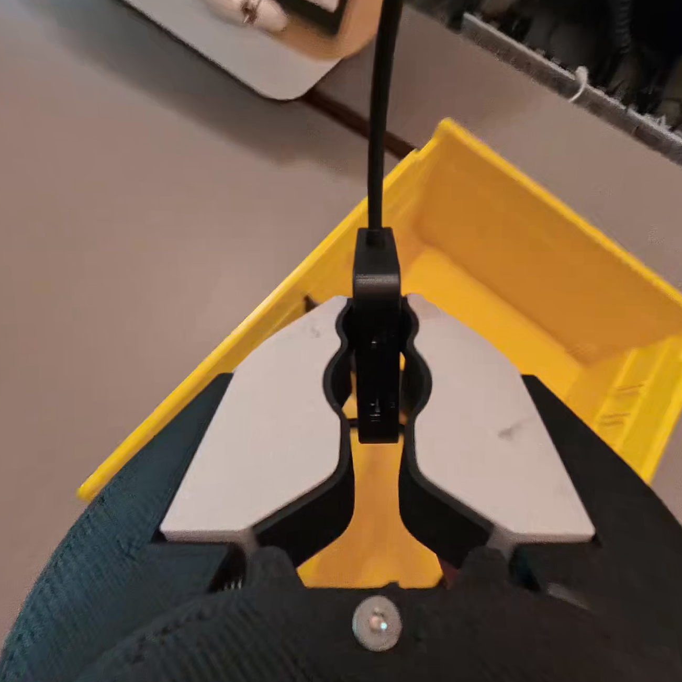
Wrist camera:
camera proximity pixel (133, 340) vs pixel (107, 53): Pixel (133, 340)
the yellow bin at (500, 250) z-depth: 0.304 m
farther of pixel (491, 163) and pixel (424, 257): Pixel (424, 257)
